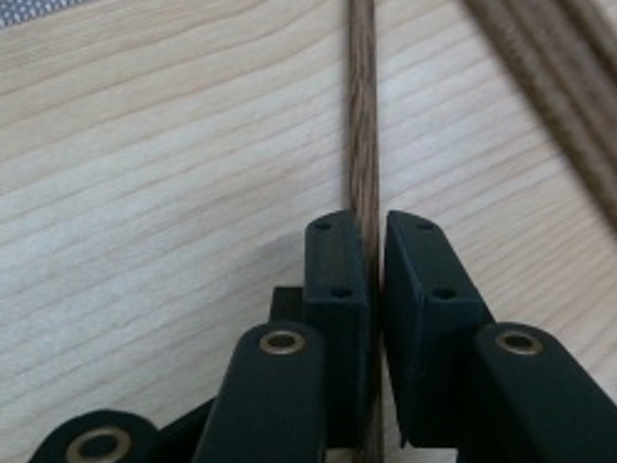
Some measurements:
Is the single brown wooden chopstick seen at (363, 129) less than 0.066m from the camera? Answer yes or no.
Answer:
No
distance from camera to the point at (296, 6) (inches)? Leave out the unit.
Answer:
5.6
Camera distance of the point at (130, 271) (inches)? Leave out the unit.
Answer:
4.5
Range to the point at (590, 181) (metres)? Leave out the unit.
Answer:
0.124
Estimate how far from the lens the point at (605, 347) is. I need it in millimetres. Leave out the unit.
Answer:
111
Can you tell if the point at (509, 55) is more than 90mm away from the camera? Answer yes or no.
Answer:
Yes
